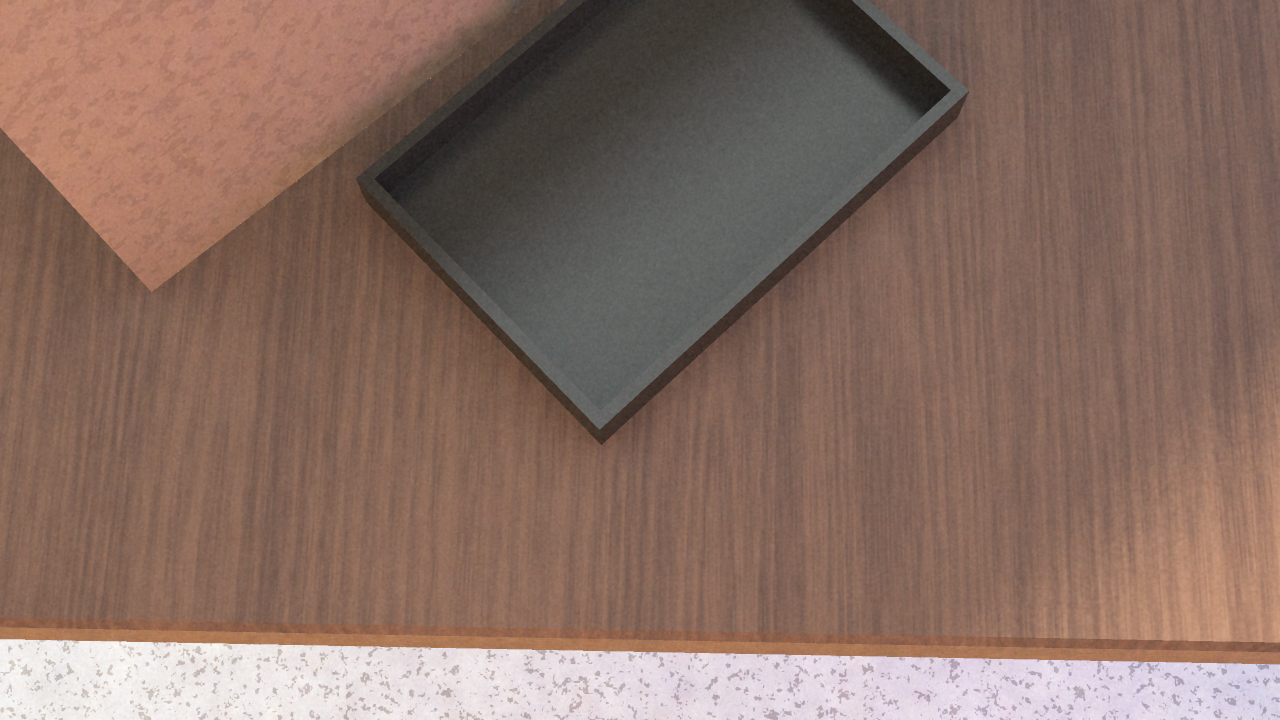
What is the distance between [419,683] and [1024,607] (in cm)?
73.1

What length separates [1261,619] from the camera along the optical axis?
36.5 cm

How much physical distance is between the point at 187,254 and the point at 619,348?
0.11 meters

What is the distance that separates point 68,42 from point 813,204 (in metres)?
0.18

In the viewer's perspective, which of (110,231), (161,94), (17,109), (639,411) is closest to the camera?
(17,109)

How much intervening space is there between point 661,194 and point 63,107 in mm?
144

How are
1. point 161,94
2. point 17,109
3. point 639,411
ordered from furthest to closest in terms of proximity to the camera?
point 639,411
point 161,94
point 17,109

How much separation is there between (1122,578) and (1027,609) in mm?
23

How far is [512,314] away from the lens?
383 mm

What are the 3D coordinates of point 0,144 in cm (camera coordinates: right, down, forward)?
(-15.9, -5.4, 39.9)

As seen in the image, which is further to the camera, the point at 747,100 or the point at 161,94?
the point at 747,100

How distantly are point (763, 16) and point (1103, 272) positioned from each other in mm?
105

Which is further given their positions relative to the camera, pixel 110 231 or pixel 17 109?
pixel 110 231

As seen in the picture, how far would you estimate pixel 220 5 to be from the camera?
0.32m

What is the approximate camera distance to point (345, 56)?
1.200 ft

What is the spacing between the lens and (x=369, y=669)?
1045mm

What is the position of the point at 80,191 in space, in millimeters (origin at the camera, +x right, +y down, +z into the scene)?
(-116, -35, 332)

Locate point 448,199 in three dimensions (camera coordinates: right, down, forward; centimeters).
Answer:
(-4.7, -3.9, 39.1)

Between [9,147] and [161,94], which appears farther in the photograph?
[9,147]

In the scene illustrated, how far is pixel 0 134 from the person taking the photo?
400 mm

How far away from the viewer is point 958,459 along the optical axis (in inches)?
14.80

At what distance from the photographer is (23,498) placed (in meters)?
0.37

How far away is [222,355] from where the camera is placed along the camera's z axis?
0.38m
